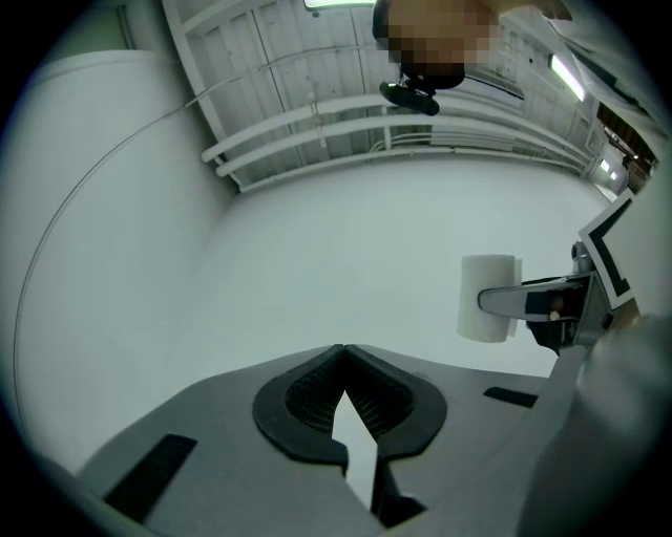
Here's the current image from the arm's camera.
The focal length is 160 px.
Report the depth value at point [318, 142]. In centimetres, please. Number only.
122.9
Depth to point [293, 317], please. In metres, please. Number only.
0.539
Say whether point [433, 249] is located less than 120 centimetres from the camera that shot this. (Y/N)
Y
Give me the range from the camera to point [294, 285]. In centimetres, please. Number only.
61.7
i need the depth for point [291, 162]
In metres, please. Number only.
1.347
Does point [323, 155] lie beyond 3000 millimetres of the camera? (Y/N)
N
